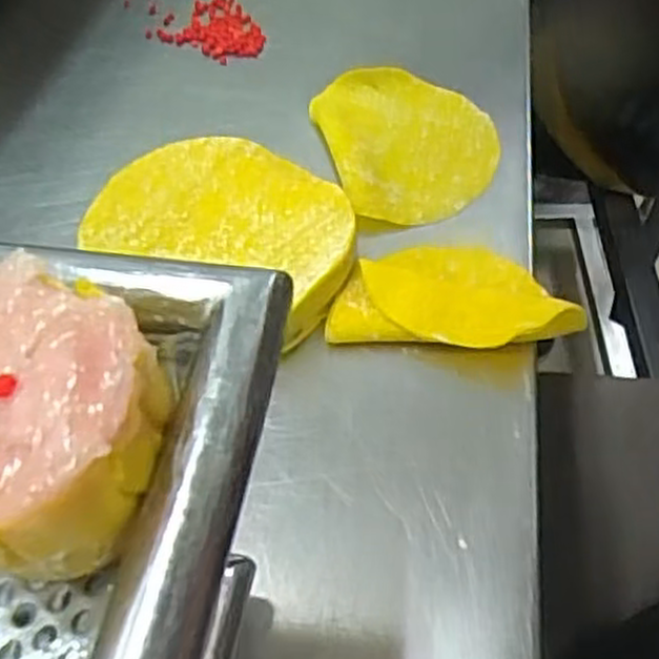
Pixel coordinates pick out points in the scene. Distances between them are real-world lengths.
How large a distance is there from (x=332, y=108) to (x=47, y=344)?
0.695 feet

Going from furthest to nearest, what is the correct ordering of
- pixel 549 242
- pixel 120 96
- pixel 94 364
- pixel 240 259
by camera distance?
1. pixel 549 242
2. pixel 120 96
3. pixel 240 259
4. pixel 94 364

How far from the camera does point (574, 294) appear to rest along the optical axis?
1.423 m

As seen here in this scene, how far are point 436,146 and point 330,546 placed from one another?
0.140 metres

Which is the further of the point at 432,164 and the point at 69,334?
the point at 432,164

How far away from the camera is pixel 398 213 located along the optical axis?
0.265m

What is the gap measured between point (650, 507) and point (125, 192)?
13.56 inches

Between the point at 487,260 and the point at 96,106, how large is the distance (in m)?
0.160

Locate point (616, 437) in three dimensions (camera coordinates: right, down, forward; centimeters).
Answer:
(17.0, 6.4, 47.9)

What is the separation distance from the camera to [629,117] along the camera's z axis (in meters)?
0.609

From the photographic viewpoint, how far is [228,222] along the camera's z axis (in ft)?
0.820

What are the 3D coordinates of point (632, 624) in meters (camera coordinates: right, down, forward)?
(0.157, 0.152, 0.429)

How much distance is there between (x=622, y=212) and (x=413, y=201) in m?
0.497

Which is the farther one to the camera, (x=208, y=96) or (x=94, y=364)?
(x=208, y=96)

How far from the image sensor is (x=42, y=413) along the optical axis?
3.98 inches

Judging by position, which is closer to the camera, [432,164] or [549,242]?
[432,164]

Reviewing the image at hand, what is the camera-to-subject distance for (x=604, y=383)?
506 millimetres

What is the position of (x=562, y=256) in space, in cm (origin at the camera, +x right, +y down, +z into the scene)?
(41.3, -12.8, 140.8)

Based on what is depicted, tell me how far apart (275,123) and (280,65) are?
1.41 inches

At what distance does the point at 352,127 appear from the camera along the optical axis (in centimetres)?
29.0

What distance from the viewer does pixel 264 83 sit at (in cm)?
31.8

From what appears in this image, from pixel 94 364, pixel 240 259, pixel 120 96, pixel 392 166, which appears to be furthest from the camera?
pixel 120 96

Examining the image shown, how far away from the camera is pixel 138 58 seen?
32.6 cm
